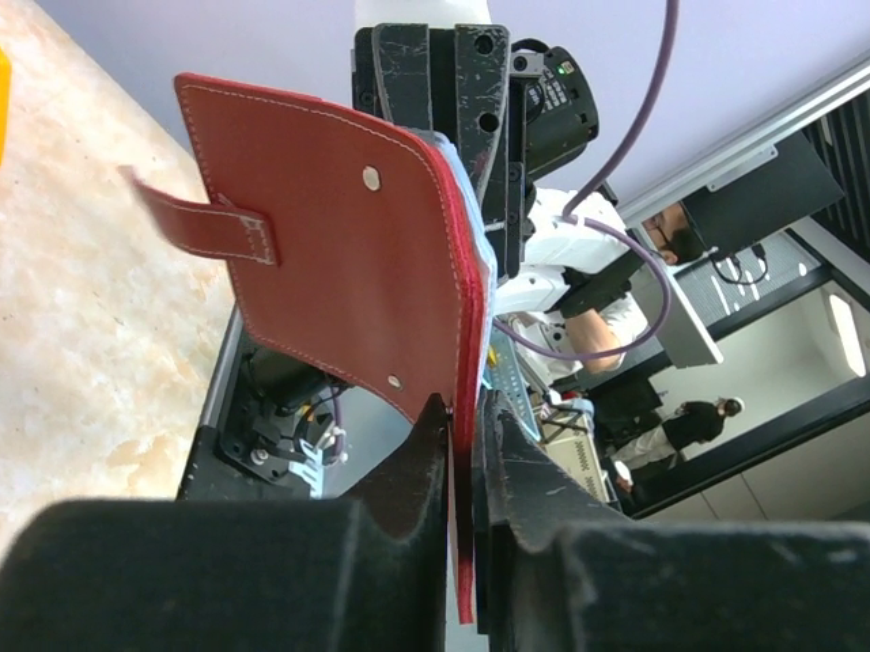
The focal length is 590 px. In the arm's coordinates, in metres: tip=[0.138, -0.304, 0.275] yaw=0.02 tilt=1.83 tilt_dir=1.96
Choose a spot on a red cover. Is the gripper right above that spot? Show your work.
Red cover: pixel (335, 223)
Where the gripper would land: below the picture
Offset right in the picture: about -0.052 m
Offset up in the picture: about 0.033 m
Picture right, in the arm's axes = (cos(yaw), sin(yaw)) = (cos(0.02), sin(0.02)) = (1.000, 0.020)
Picture up, in the arm's axes = (-sin(yaw), cos(yaw)) = (-0.020, 1.000)
Move = offset right * picture right + offset up * picture up = -0.052 * (1.000, 0.020) + 0.033 * (-0.020, 1.000) = (-0.053, 0.032) m
Target = tip + move = (0.138, -0.304) + (-0.053, 0.032) = (0.085, -0.272) m
Length of the move = sqrt((-0.053)^2 + 0.032^2) = 0.062 m
Lined up (within 0.02 m)? 0.062 >= 0.02, so no
